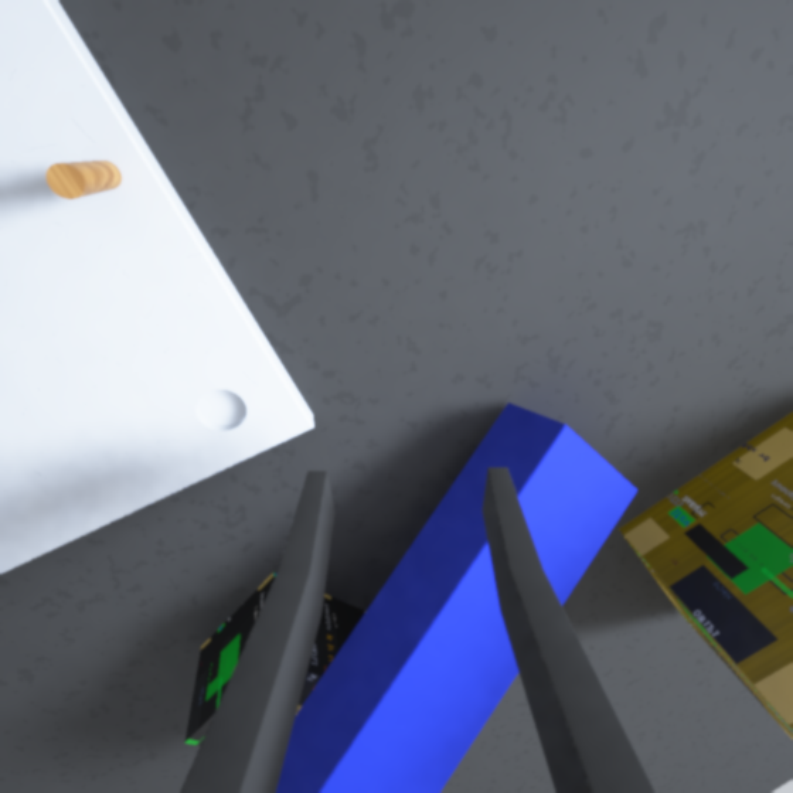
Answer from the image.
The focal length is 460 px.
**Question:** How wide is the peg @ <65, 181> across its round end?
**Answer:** 0.7 centimetres

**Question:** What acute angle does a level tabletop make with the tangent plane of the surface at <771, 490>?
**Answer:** 90°

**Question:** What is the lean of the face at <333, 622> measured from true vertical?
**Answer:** 0°

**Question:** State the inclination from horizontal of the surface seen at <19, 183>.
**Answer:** 0°

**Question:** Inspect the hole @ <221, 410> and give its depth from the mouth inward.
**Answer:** 0.4 centimetres

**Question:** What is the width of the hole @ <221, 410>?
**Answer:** 1.6 centimetres

